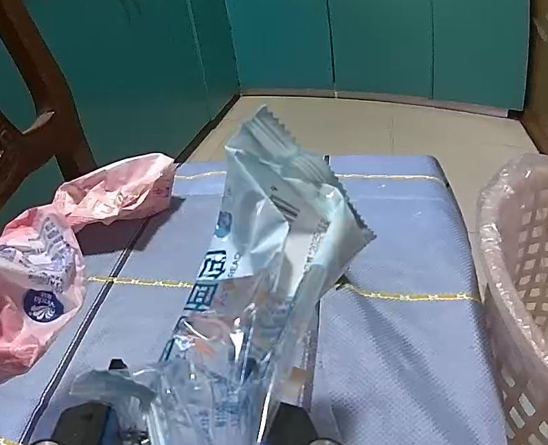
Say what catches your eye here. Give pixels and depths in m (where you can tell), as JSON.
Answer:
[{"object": "cloth", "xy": [400, 369], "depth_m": 0.230}, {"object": "pink wrapper", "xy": [29, 301], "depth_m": 0.136}, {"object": "packet", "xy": [262, 287], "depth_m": 0.103}, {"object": "white lattice basket", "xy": [537, 315]}]

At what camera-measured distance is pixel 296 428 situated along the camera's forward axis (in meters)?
0.09

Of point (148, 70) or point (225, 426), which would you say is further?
point (148, 70)

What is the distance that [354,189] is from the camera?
0.38 metres

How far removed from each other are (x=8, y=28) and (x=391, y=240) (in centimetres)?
45.1

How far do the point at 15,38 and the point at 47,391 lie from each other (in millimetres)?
386

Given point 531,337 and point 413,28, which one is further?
point 413,28

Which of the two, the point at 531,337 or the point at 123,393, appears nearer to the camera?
the point at 123,393

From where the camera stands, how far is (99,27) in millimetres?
855

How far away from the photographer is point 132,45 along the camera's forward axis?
99.9cm

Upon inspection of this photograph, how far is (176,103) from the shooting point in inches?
50.32

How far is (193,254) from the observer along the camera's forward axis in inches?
12.92

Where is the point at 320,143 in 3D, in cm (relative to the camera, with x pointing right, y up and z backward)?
(16.3, 27.0, -143.0)

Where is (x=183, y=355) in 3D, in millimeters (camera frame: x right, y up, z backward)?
(-22, -33, -99)

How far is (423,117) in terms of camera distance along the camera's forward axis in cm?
159.8

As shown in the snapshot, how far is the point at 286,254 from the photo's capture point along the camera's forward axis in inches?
4.07

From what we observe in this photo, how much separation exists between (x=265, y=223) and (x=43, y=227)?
100 mm

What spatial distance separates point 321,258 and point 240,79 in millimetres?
1824
